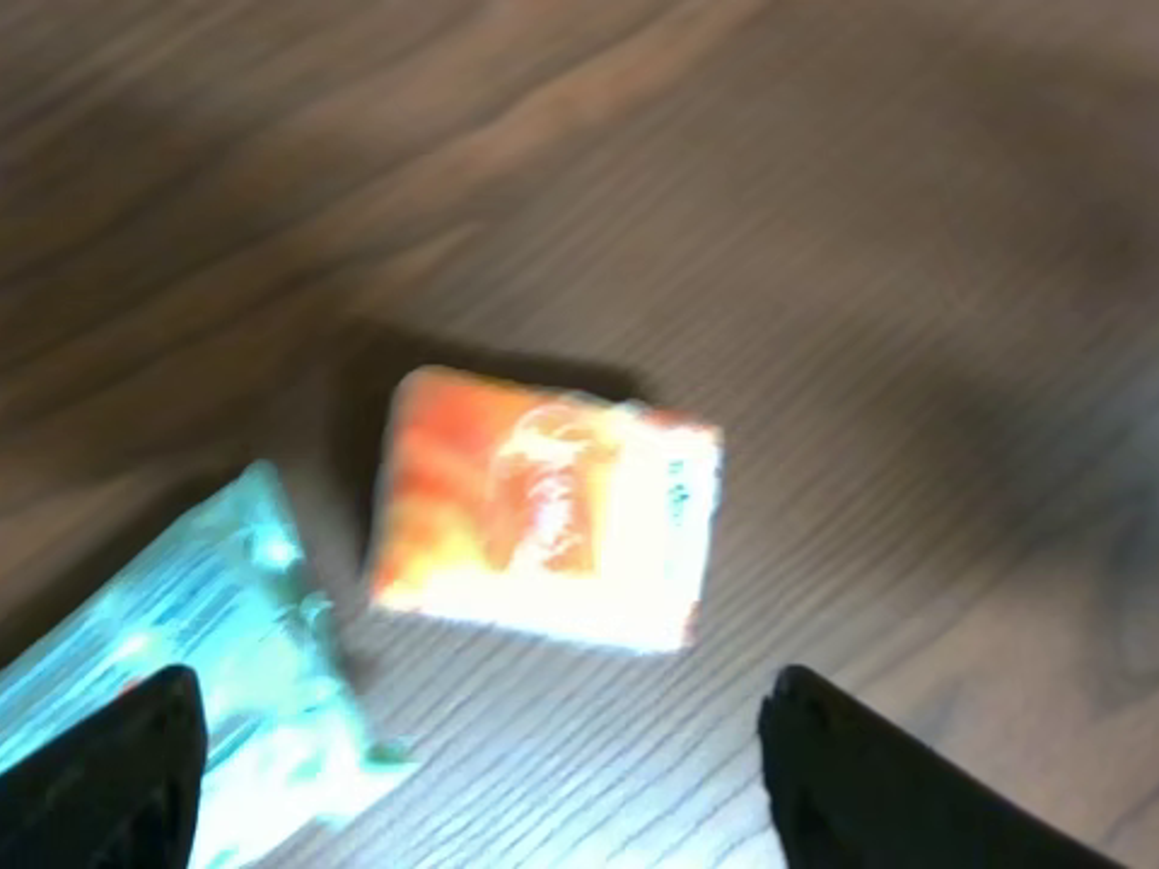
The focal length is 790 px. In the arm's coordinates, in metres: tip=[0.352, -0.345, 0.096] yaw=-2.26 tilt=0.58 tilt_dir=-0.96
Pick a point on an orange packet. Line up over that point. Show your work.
Orange packet: at (549, 486)
Where the gripper would land: (401, 612)
Error right in the image: about 0.028 m
Error up in the image: about 0.030 m
Image right, in the arm's axes = (cos(yaw), sin(yaw)) = (cos(-2.26), sin(-2.26)) = (-0.636, -0.772)
Image up, in the arm's axes = (-sin(yaw), cos(yaw)) = (0.772, -0.636)
Move = error right * image right + error up * image up = 0.028 * (-0.636, -0.772) + 0.030 * (0.772, -0.636) = (0.005, -0.041) m
Goal = tip + move = (0.352, -0.345) + (0.005, -0.041) = (0.357, -0.386) m
Distance to move = sqrt(0.005^2 + (-0.041)^2) = 0.041 m
Lined up to begin with (within 0.02 m)? 0.041 >= 0.02, so no
